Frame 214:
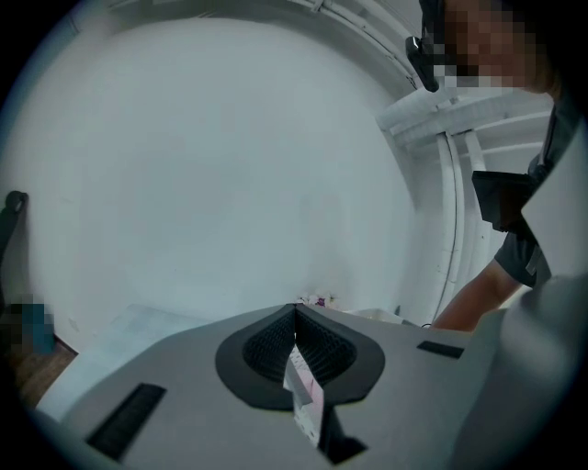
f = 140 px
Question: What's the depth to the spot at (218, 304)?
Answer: about 43.8cm

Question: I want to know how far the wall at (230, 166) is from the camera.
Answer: about 42.3cm

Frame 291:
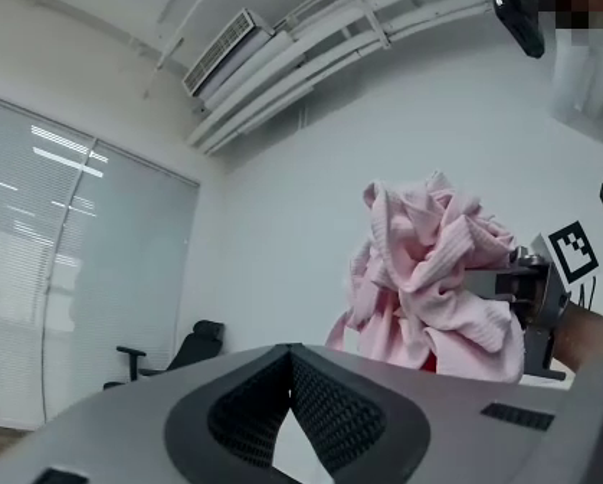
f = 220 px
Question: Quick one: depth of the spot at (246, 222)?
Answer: about 182.6cm

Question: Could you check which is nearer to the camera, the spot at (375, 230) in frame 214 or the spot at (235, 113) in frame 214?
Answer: the spot at (235, 113) in frame 214

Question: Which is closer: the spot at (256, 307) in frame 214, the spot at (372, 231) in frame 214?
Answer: the spot at (256, 307) in frame 214

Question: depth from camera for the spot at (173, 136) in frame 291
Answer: about 184.8cm

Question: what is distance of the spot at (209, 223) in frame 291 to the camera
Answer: about 206.7cm

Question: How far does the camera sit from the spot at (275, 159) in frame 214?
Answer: about 47.5cm

